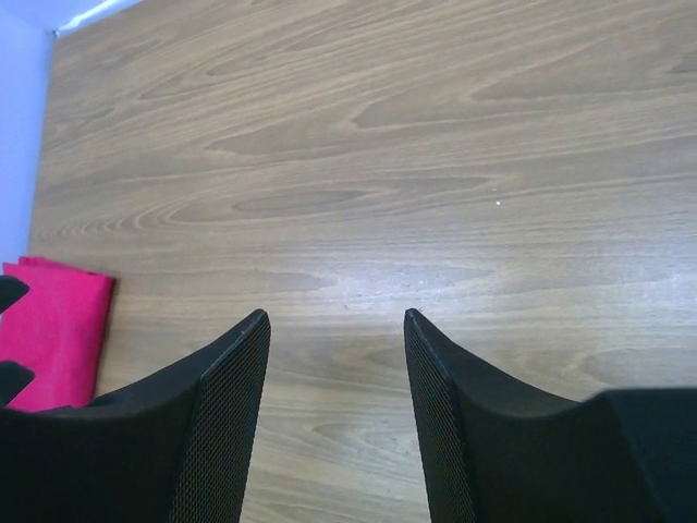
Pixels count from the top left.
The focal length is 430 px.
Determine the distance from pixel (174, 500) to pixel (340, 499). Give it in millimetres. 326mm.
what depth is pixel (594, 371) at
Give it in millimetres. 286mm.
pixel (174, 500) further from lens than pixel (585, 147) Nope.
